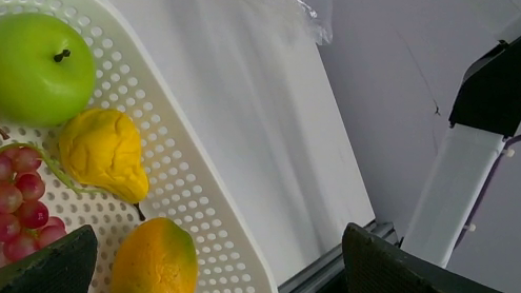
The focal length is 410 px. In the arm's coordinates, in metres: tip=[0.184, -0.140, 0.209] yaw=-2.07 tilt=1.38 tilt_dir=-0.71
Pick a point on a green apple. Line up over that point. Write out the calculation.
Green apple: at (35, 63)
Spot straight below the gripper: (5, 291)
Gap right in the image ≈ -0.032 m (measured in the arm's xy plane; from this camera angle, the point appears right of the landing spot)
Gap up in the image ≈ 0.133 m
Image right, in the arm's axes = (cos(yaw), sin(yaw)) = (cos(-2.07), sin(-2.07)) = (-0.479, -0.878)
Image up, in the arm's axes = (-sin(yaw), cos(yaw)) = (0.878, -0.479)
Move = gap right × image right + gap up × image up = -0.032 × (-0.479, -0.878) + 0.133 × (0.878, -0.479) = (0.132, -0.036) m
New position = tip + move = (0.184, -0.140) + (0.132, -0.036) = (0.316, -0.176) m
Distance to move = √(0.132² + (-0.036)²) = 0.137 m
Lined up already (within 0.02 m)? 0.137 ≥ 0.02, so no
